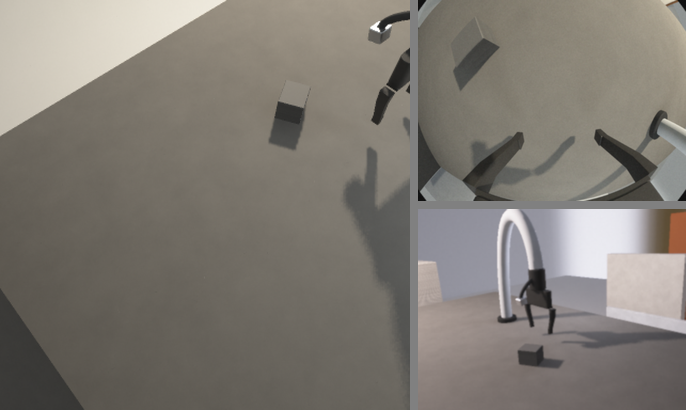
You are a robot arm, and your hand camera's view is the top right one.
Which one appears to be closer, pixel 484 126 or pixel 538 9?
pixel 538 9

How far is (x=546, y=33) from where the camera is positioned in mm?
129

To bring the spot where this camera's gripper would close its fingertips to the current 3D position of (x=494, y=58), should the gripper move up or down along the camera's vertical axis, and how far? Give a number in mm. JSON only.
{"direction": "up", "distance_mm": 120}

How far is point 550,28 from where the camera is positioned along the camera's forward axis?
0.417 feet

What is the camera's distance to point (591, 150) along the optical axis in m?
0.18

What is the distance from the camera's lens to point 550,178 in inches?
7.77

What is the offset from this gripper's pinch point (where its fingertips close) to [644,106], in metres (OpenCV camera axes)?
(0.200, -0.036, 0.030)

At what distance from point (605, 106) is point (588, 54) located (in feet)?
0.30

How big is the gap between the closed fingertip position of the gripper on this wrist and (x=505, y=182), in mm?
260

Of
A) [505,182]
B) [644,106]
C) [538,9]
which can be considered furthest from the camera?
[505,182]

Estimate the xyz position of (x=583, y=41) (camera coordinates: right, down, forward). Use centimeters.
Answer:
(4.9, -9.3, 13.2)

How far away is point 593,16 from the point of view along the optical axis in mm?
121

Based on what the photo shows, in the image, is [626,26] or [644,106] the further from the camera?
[644,106]

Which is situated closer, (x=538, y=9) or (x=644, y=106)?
(x=538, y=9)

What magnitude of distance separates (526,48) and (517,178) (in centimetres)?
29.8

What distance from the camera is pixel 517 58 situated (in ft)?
0.45

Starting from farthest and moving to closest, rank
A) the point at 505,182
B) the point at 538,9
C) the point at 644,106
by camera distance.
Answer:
the point at 505,182, the point at 644,106, the point at 538,9

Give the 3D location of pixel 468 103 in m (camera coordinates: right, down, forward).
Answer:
(-0.169, 0.007, 0.151)

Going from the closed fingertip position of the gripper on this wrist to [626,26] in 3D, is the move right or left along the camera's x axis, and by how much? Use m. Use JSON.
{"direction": "right", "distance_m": 0.139}

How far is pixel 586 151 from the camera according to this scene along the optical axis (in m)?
0.18

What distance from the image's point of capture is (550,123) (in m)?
0.16

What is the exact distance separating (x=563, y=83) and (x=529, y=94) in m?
0.05

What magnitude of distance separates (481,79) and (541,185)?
0.967 feet

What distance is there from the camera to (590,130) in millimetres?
166

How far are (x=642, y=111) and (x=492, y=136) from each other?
1.094 feet

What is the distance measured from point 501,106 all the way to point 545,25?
15.0 centimetres

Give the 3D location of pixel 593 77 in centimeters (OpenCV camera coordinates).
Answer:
(6.6, -3.7, 14.6)
